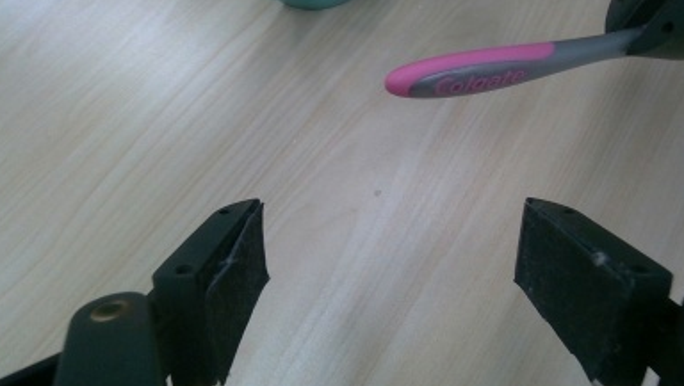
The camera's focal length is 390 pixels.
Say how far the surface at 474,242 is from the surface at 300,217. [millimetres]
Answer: Around 86 mm.
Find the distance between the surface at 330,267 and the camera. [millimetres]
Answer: Around 185 mm.
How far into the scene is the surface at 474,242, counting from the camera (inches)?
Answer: Around 7.1 in.
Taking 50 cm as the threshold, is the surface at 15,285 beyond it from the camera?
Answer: No.
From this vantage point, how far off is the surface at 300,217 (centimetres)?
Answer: Around 19.7 cm.
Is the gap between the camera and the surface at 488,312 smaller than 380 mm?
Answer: Yes.
